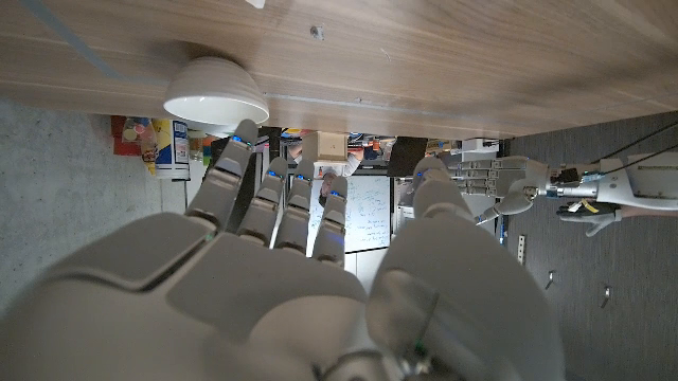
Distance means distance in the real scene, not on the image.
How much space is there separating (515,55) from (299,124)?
0.51m

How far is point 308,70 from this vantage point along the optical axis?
36.6cm

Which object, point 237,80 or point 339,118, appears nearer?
point 237,80

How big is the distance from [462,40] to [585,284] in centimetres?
226.1

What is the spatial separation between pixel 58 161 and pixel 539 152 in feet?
8.78

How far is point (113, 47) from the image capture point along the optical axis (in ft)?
0.96

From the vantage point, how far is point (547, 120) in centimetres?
70.1

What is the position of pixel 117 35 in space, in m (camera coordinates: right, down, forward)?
(-0.252, -0.173, 0.273)

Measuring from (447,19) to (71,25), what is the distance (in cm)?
41.0

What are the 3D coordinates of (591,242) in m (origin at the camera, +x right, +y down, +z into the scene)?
(1.800, 0.302, 1.642)

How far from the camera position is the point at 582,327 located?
169.8 centimetres

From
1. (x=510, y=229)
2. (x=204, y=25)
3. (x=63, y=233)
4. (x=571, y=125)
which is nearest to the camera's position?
(x=204, y=25)

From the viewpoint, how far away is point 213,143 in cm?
85.2

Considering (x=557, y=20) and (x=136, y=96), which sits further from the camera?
(x=136, y=96)

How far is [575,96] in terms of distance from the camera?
504mm

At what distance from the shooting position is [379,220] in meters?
2.60

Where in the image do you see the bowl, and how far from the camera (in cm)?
(215, 94), 28.8 cm

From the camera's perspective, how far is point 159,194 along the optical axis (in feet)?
4.42
